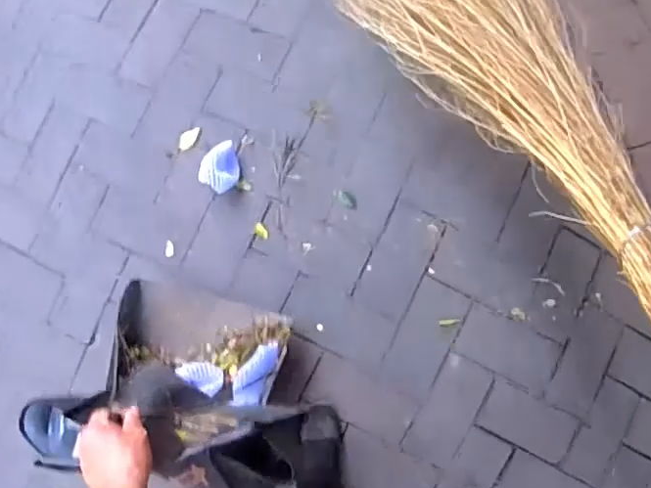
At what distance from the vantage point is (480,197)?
4.257ft

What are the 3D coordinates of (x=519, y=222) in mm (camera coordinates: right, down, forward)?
(428, -53, 1279)

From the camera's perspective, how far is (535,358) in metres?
1.254

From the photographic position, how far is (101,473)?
551 mm

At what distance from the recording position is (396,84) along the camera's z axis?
4.362ft

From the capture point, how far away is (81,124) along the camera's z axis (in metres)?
1.331

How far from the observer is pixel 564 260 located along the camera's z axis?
4.184 feet

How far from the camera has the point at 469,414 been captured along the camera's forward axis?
122.4 cm

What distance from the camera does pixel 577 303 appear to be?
1.257 m

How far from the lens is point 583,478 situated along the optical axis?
4.033 ft

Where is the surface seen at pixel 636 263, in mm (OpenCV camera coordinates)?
(323, 11, 565)

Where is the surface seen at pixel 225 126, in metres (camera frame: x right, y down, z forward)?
(-0.216, -0.263, 1.310)
